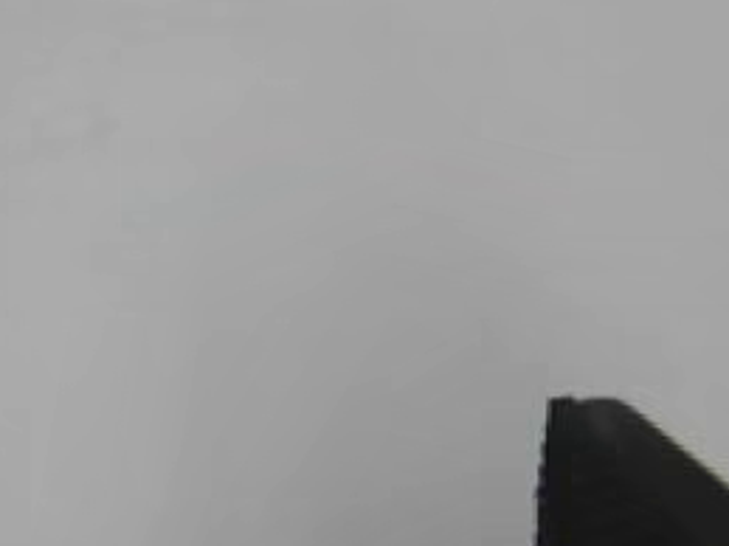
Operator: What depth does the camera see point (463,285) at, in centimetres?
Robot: 40.4 centimetres
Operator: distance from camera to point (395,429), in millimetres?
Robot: 375 millimetres
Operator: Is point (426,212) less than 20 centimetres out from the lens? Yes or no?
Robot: No
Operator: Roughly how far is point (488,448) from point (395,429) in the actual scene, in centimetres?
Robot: 2.5 centimetres
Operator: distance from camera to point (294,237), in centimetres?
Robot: 40.8 centimetres
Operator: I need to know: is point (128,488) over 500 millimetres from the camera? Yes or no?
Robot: No
